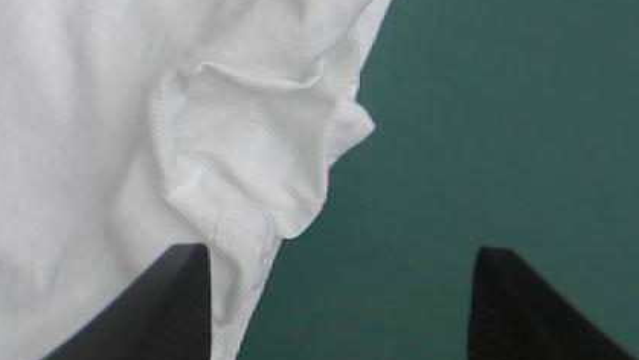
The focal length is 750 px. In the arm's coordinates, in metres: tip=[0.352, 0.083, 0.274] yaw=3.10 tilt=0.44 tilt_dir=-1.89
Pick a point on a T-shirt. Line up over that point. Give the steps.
T-shirt: at (261, 122)
Going straight down, the gripper lands at: (277, 208)
Offset right in the image ≈ -0.006 m
Offset up in the image ≈ 0.034 m
Image right, in the arm's axes = (cos(yaw), sin(yaw)) = (cos(3.10), sin(3.10)) = (-0.999, 0.042)
Image up, in the arm's axes = (-sin(yaw), cos(yaw)) = (-0.042, -0.999)
Move = offset right × image right + offset up × image up = -0.006 × (-0.999, 0.042) + 0.034 × (-0.042, -0.999) = (0.005, -0.034) m
Target = tip + move = (0.352, 0.083) + (0.005, -0.034) = (0.357, 0.049) m
Distance to move = √(0.005² + (-0.034)²) = 0.034 m
Lined up to begin with (within 0.02 m)? 0.034 ≥ 0.02, so no
